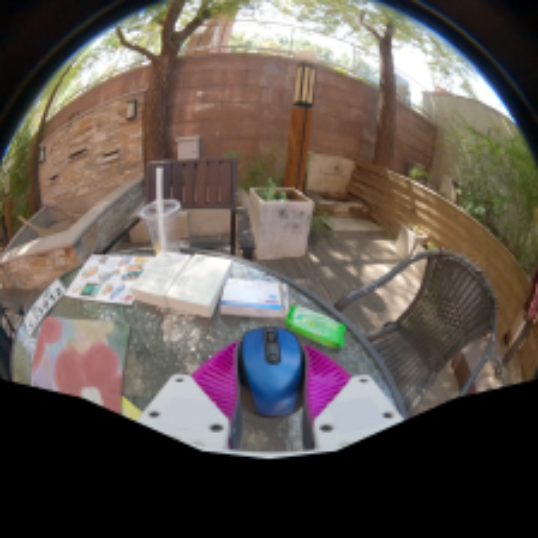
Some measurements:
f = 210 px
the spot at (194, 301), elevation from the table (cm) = 2.5
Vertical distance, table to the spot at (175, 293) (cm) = 2.6
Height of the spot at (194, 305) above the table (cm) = 1.8
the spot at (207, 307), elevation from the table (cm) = 1.9
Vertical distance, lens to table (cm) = 25.2
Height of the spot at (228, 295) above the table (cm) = 1.8
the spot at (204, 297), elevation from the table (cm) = 2.5
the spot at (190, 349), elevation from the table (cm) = 0.0
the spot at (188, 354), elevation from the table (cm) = 0.0
